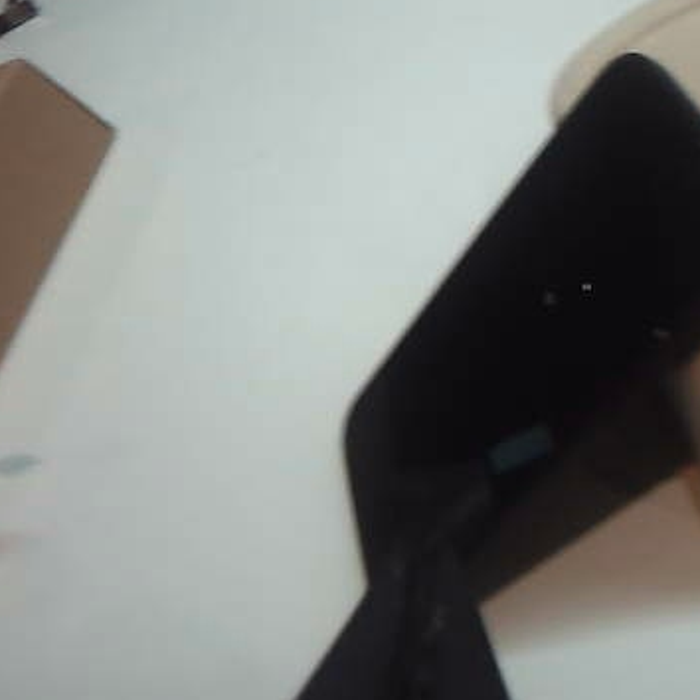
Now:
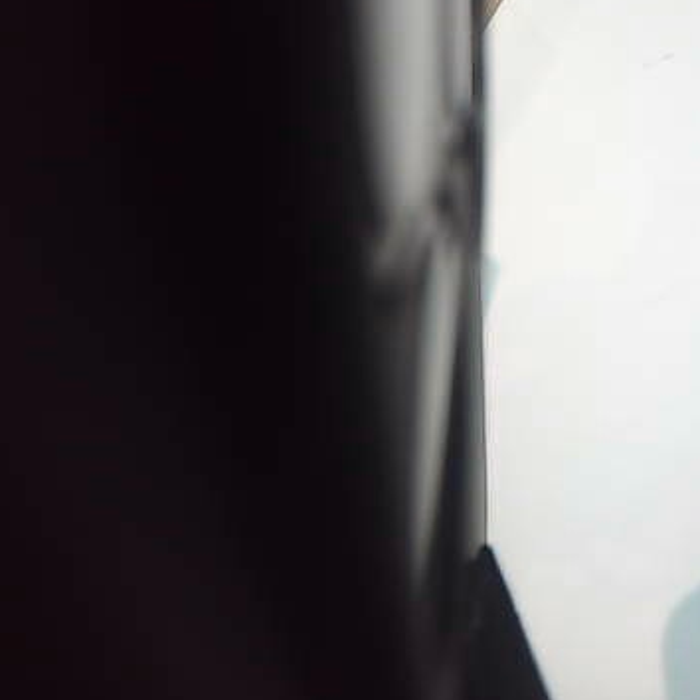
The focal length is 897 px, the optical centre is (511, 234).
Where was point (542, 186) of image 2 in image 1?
[152, 287]
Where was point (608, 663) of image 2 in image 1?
[233, 663]
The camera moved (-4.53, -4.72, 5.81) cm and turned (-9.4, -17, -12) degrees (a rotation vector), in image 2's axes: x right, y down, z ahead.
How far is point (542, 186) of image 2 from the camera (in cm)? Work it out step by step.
Same point in image 1: (152, 287)
Lens distortion: small
With the camera's turn undone = (152, 287) rotated by (9.4, 17, 12) degrees = (444, 96)
Shift in x = 444 - 542 = -98 px
Pixels from centre = 444 - 511 = -67 px
Depth = (focal length · move right - pixels from centre · move ahead) / shift = (897 · (-4.53) - (-67) · 5.81) / (-98) = (-4063.41 - (-389.27)) / (-98) = -3674.14 / (-98) = 37.5 cm
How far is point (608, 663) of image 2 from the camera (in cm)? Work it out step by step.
Same point in image 1: (233, 663)
Lens distortion: small
With the camera's turn undone = (233, 663) rotated by (9.4, 17, 12) degrees = (455, 444)
Shift in y = 444 - 663 = -219 px
Pixels from centre = 444 - 234 = 210 px
Depth = (focal length · move down - pixels from centre · move ahead) / shift = (897 · (-4.72) - 210 · 5.81) / (-219) = (-4233.84 - 1220.1) / (-219) = -5453.94 / (-219) = 24.9 cm
